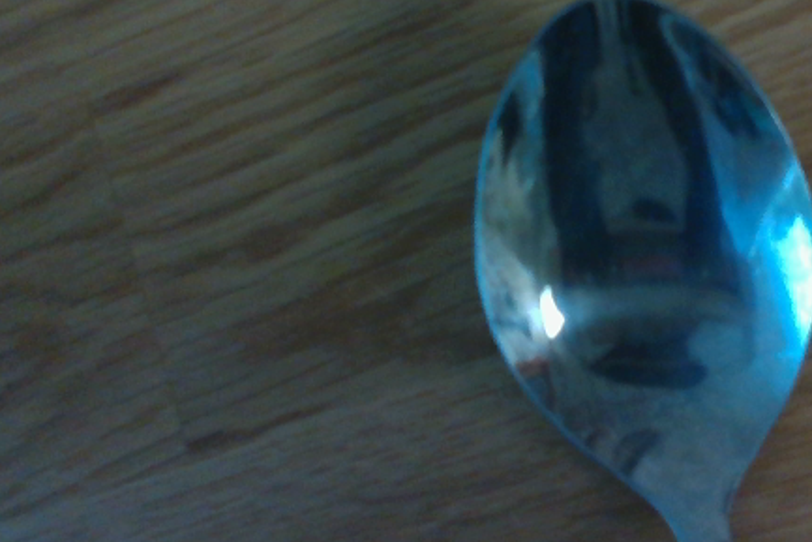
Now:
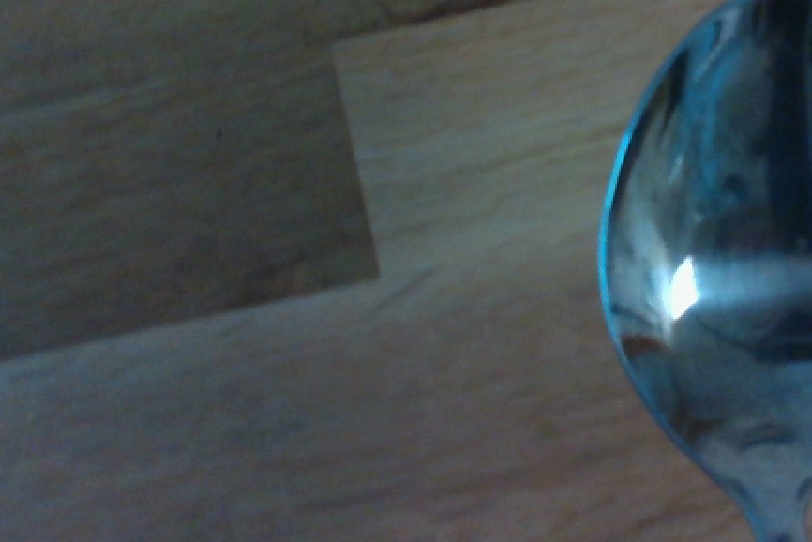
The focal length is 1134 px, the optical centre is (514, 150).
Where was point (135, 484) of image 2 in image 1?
out of view
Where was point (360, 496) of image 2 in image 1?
out of view
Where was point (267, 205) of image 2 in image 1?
out of view
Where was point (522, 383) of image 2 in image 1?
out of view
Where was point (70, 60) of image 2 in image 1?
out of view
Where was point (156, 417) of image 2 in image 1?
out of view
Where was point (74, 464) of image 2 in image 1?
out of view
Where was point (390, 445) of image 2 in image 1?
out of view
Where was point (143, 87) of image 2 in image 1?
out of view
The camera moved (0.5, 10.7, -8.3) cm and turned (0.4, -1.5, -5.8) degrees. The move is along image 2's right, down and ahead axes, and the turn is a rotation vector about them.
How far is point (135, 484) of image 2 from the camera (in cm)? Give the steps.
Match in image 1: out of view, so can't triangulate
Estimated depth ~ 21.4 cm
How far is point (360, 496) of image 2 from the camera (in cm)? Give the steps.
Match in image 1: out of view, so can't triangulate
Estimated depth ~ 21.3 cm
